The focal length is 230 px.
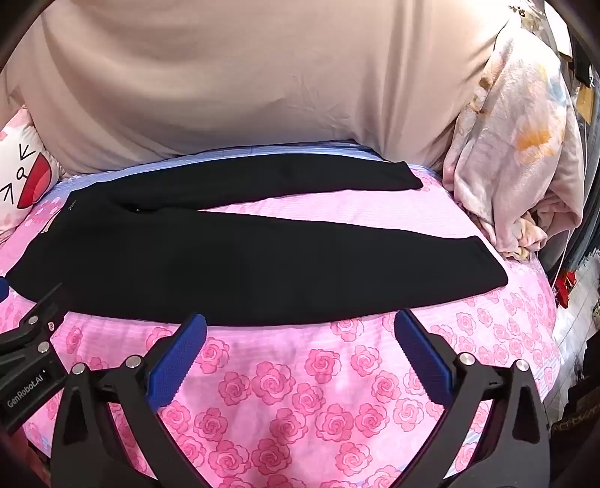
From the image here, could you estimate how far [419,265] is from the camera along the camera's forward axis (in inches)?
11.21

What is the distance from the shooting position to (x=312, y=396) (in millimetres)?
168

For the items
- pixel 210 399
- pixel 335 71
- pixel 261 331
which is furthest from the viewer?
pixel 335 71

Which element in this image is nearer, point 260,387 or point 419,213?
point 260,387

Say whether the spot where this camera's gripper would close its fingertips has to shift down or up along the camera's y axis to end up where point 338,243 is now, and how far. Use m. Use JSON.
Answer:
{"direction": "up", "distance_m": 0.037}

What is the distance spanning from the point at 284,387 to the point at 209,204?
1.000ft

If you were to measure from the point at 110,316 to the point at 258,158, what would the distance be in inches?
16.46

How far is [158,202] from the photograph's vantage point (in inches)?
13.22

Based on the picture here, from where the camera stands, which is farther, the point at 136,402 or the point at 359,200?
the point at 359,200

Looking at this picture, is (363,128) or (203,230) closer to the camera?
(203,230)

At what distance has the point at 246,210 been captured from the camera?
0.37 metres

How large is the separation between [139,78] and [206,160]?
0.27 metres

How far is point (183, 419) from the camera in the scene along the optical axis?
0.449ft

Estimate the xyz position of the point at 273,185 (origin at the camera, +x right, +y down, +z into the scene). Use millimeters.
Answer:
(-44, -106, 409)

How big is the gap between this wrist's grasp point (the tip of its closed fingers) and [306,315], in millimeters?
104

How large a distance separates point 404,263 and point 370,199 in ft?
0.57

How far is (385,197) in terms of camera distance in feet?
1.42

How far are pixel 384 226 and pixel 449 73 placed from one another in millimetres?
441

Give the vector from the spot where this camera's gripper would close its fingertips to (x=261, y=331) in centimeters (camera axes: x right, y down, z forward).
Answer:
(-3.8, 5.1, 8.7)

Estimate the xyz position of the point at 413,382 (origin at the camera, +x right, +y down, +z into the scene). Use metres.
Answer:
(0.111, 0.134, 0.173)

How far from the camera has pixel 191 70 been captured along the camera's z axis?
31.3cm

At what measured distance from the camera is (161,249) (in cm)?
27.2

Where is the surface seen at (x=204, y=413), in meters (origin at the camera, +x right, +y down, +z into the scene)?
(-0.080, 0.145, 0.146)

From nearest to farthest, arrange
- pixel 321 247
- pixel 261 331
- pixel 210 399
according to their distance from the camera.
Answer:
pixel 210 399, pixel 261 331, pixel 321 247

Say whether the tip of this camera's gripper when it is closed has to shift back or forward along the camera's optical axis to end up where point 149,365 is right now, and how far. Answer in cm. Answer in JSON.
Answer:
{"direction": "back", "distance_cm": 6.8}

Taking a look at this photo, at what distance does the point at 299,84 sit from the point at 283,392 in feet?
1.63

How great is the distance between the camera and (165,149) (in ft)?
1.57
